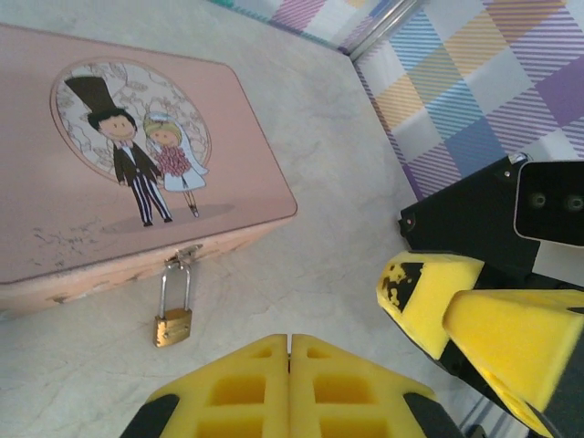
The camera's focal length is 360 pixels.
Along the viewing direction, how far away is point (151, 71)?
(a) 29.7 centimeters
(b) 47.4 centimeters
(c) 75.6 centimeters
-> a
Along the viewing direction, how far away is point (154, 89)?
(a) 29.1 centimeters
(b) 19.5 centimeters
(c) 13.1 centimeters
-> a
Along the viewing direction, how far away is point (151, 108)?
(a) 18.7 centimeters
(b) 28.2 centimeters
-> b
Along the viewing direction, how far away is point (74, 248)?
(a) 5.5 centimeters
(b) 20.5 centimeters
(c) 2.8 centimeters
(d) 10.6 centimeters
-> b
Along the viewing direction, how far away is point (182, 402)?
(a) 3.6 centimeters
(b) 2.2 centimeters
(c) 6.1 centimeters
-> c
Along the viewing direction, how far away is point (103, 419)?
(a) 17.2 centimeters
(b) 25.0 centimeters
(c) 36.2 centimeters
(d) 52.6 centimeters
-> b
